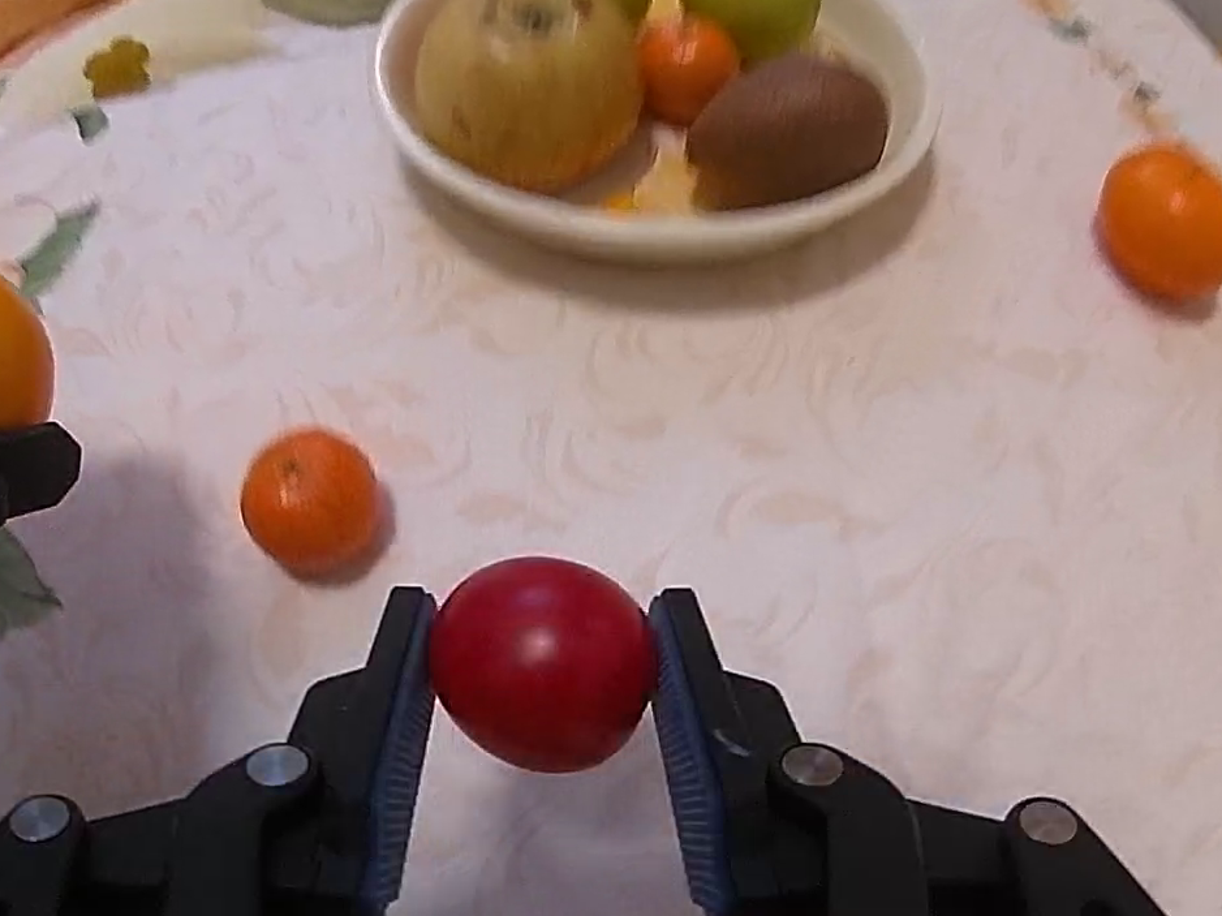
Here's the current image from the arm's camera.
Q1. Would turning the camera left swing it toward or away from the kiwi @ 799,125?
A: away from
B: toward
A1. A: away from

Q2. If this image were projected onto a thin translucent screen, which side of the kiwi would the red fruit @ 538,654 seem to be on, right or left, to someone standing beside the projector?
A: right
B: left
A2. B: left

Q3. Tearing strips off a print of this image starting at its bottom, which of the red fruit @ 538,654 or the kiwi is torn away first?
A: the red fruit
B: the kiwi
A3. A: the red fruit

